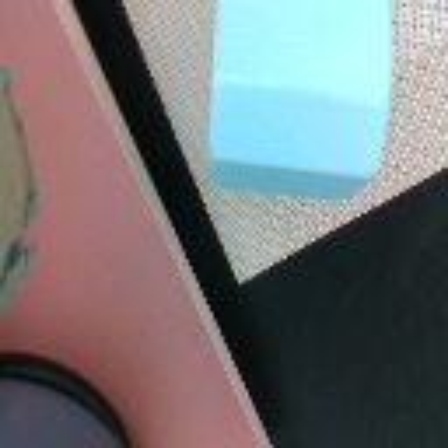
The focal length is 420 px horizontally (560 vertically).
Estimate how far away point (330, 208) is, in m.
0.195
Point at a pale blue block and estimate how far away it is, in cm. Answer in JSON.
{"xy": [299, 96], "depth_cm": 10.9}
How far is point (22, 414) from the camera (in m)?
0.167
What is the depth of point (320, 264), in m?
0.205
